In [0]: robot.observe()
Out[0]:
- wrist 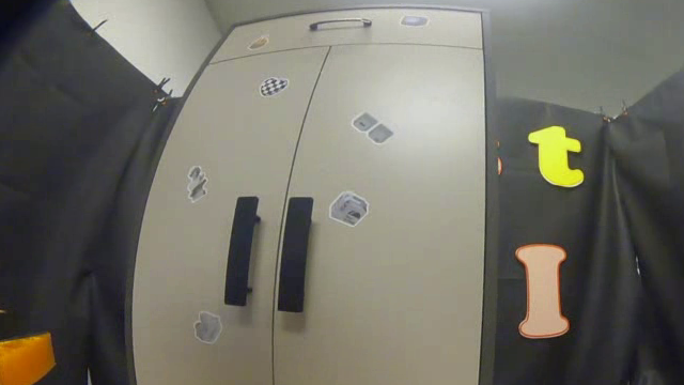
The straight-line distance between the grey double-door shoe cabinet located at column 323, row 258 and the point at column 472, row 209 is 18.8 centimeters.
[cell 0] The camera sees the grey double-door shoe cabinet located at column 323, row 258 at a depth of 39.9 centimeters.
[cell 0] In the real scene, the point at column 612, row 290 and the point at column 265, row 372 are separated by 94.7 centimeters, point to point.
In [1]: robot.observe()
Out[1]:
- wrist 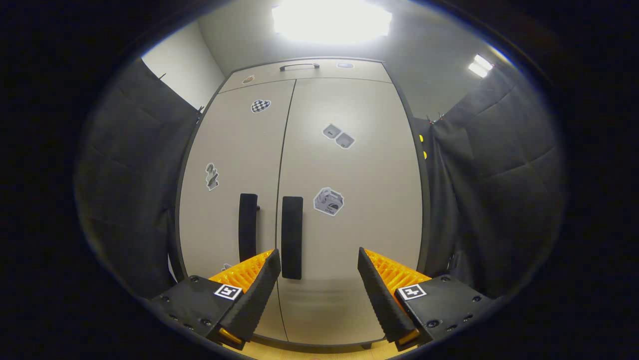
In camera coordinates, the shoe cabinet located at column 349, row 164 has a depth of 25.8 centimeters.
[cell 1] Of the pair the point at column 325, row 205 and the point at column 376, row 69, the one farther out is the point at column 376, row 69.
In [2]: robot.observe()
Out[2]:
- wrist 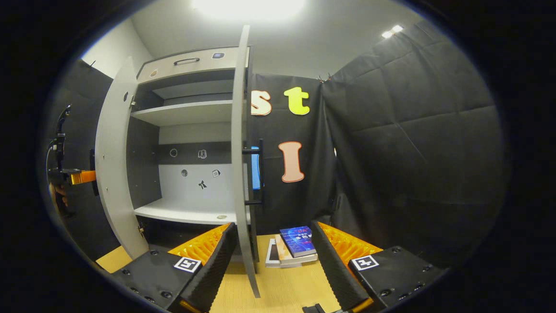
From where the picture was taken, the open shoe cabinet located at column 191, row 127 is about 67.3 centimeters away.
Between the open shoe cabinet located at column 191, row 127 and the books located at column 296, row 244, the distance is 81.3 centimeters.
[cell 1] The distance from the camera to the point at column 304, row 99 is 30.1 centimeters.
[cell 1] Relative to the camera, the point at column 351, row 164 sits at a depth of 25.8 centimeters.
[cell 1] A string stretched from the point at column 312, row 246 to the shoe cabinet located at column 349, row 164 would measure 15.8 centimeters.
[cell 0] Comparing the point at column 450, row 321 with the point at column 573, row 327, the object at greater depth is the point at column 573, row 327.
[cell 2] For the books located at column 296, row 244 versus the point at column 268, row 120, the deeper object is the point at column 268, row 120.
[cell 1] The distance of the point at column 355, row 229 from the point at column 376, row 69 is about 46.1 centimeters.
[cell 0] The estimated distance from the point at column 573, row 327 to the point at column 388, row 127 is 94.5 centimeters.
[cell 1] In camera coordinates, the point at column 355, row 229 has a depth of 23.2 centimeters.
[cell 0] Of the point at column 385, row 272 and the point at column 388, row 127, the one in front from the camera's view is the point at column 385, row 272.
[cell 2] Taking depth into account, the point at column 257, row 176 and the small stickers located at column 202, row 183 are 34.8 centimeters apart.
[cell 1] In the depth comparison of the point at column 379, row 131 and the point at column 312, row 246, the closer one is the point at column 312, row 246.
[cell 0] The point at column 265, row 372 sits 36.6 centimeters from the camera.
